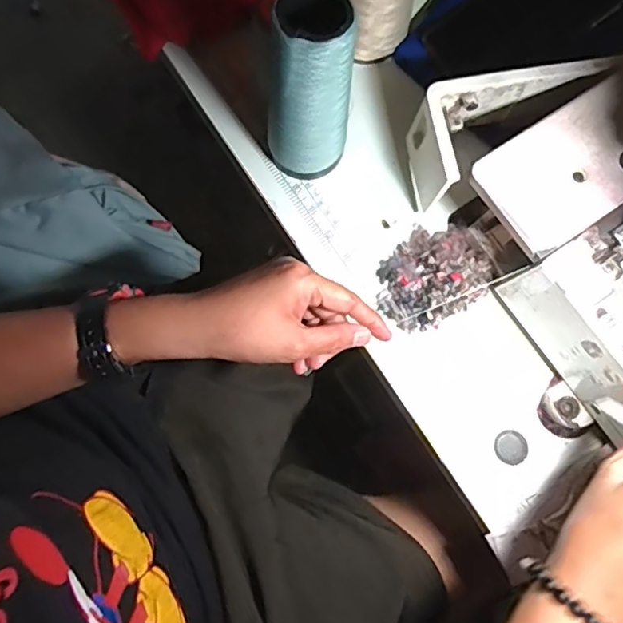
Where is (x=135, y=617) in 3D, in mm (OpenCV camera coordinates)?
(-106, 182, 356)

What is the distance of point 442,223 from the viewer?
47.3cm

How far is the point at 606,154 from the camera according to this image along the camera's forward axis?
375mm

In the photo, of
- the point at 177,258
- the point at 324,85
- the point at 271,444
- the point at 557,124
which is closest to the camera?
the point at 324,85

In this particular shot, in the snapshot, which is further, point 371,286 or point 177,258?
point 177,258

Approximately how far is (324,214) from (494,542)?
0.28m

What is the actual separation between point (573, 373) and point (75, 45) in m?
1.39

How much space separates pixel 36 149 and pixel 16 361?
397 millimetres

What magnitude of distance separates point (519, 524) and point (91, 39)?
1414 mm

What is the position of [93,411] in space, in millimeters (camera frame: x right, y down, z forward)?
(-169, 76, 439)

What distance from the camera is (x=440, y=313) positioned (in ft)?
1.44

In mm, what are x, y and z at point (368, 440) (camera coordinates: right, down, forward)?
(107, 237, 1092)

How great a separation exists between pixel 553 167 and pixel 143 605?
0.39m

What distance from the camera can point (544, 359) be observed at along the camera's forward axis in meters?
0.45

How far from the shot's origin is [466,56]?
18.27 inches

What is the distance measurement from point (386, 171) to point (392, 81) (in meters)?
0.09

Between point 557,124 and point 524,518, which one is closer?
point 557,124

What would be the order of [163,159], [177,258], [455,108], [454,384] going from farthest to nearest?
1. [163,159]
2. [177,258]
3. [454,384]
4. [455,108]

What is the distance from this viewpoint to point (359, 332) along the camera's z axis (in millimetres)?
388

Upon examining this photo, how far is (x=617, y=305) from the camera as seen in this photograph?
35.7 centimetres

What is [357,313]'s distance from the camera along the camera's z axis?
381 millimetres

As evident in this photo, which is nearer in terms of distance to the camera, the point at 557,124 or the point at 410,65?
the point at 557,124

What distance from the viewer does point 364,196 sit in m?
0.48
